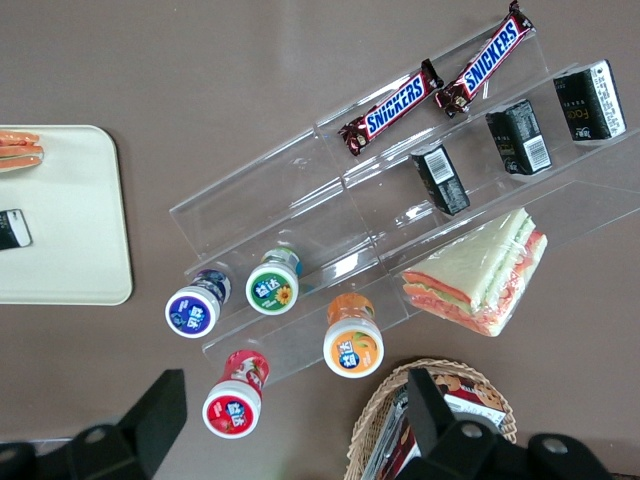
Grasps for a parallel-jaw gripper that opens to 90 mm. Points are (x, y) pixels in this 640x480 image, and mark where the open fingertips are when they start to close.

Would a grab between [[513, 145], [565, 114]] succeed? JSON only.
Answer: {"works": false, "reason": "finger_hits_object"}

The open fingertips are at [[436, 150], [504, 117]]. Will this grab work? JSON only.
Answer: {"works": false, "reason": "finger_hits_object"}

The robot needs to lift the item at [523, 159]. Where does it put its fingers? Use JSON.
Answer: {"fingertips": [[489, 156], [548, 134]]}

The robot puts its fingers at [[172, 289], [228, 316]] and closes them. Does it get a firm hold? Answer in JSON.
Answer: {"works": true}

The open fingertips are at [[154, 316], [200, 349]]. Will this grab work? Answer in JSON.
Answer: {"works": false, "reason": "misses"}

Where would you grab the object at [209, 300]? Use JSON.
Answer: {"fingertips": [[173, 283], [225, 325]]}

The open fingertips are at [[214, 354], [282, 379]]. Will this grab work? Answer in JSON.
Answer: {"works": false, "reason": "slips"}

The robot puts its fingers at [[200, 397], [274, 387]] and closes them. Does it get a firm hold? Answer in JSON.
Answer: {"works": true}

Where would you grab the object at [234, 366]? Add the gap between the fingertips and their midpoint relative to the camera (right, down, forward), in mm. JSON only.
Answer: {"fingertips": [[203, 383], [271, 409]], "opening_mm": 75, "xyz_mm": [-90, 162, 397]}

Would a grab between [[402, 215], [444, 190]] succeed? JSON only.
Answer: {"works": false, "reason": "finger_hits_object"}

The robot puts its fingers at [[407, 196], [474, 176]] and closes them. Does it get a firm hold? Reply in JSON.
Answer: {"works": true}

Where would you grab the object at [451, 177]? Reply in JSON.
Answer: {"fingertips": [[415, 189], [457, 167]]}

